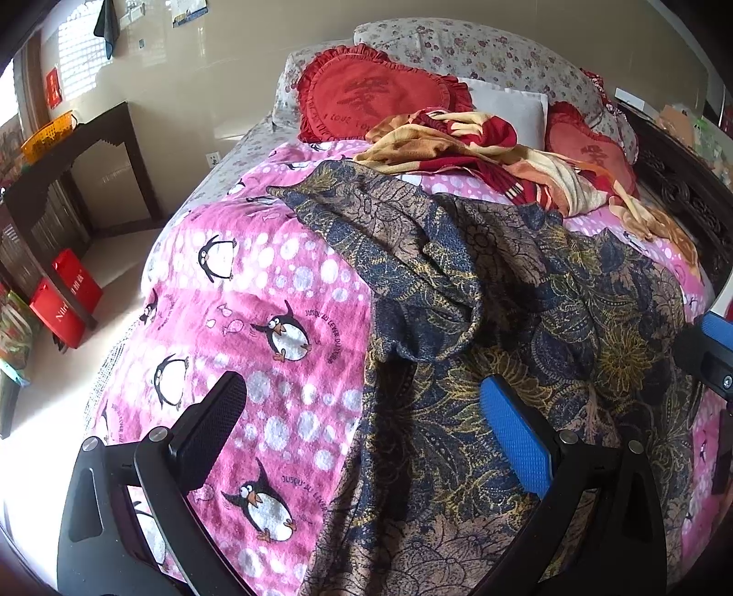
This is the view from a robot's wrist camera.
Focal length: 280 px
Query: Kindly provide the distance between the spot at pixel (446,248) and the spot at pixel (344,382). Measure in cm. Use a full sentence.
Result: Taking depth into account, the spot at pixel (446,248) and the spot at pixel (344,382) are 12.0 cm apart.
Query: Looking at this photo, what's the depth of the spot at pixel (411,337) in cm? Use a full sentence.
Result: Measured from the camera, the spot at pixel (411,337) is 19.6 cm away.
Query: what is distance of the spot at pixel (344,382) to the camera
Measure in cm. Use a full sentence.
Result: The camera is separated from the spot at pixel (344,382) by 20.5 cm.
Query: How far is the spot at pixel (470,370) from where the picture was taken in cm? Use a full sentence.
Result: Looking through the camera, the spot at pixel (470,370) is about 20.0 cm away.
